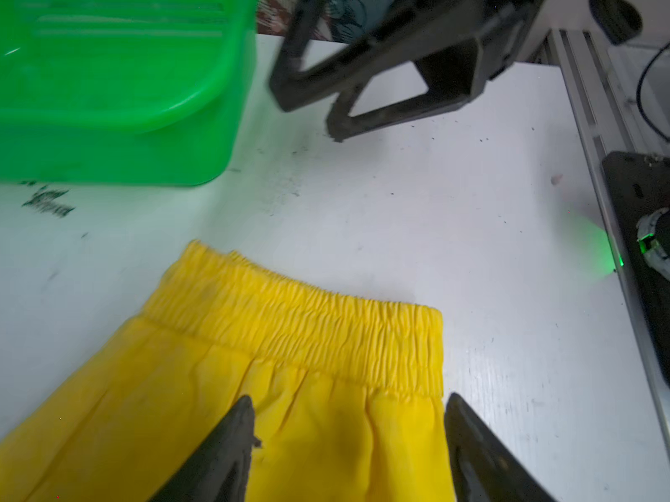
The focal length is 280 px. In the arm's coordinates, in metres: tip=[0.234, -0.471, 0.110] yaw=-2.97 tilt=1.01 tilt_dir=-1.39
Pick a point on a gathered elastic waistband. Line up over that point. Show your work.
Gathered elastic waistband: at (295, 321)
Spot straight below the gripper: (347, 414)
Gap right in the image: about -0.031 m
Gap up in the image: about 0.045 m
Image right, in the arm's axes = (cos(yaw), sin(yaw)) = (cos(-2.97), sin(-2.97)) = (-0.985, -0.171)
Image up, in the arm's axes = (-sin(yaw), cos(yaw)) = (0.171, -0.985)
Move = gap right * image right + gap up * image up = -0.031 * (-0.985, -0.171) + 0.045 * (0.171, -0.985) = (0.038, -0.039) m
Target = tip + move = (0.234, -0.471) + (0.038, -0.039) = (0.272, -0.510) m
Distance to move = sqrt(0.038^2 + (-0.039)^2) = 0.054 m
Lined up before the move (within 0.02 m)? 0.054 >= 0.02, so no
